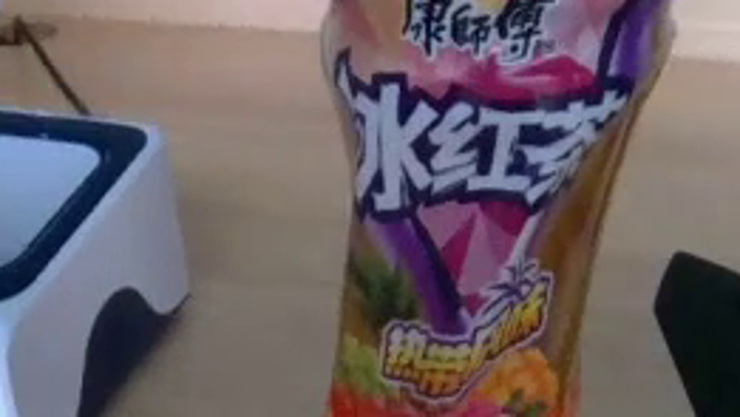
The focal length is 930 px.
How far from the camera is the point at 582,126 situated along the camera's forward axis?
151mm

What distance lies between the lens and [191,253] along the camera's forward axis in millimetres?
364

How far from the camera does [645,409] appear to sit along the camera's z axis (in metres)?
0.290

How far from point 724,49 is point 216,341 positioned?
0.339m

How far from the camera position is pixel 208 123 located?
474 mm

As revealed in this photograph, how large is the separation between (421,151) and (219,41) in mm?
449

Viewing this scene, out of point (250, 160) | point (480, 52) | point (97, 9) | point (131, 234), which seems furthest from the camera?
point (97, 9)

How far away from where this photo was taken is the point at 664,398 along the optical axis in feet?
0.965

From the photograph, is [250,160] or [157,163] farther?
[250,160]

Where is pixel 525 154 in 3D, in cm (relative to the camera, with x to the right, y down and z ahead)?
(2.3, -0.8, 15.1)

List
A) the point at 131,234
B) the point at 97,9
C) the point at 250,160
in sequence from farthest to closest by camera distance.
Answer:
the point at 97,9 → the point at 250,160 → the point at 131,234

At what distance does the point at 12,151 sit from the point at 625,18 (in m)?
0.210

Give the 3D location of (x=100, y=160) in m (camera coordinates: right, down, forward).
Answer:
(-0.083, -0.015, 0.282)

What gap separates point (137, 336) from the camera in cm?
28.7

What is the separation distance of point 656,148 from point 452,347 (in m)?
0.290

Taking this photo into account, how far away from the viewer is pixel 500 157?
5.93 inches

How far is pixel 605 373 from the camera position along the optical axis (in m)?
0.305

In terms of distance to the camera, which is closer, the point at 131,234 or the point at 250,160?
the point at 131,234

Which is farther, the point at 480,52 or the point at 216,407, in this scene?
the point at 216,407

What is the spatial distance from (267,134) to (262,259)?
0.380 ft

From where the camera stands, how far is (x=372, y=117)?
151 mm

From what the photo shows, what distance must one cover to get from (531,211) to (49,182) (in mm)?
169

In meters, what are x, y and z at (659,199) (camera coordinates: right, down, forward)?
(0.115, -0.002, 0.401)
